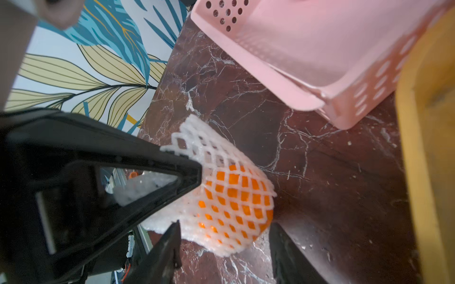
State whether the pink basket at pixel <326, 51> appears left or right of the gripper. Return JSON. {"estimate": "right"}
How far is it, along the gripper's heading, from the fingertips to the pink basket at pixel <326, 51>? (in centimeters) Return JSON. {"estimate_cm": 13.0}
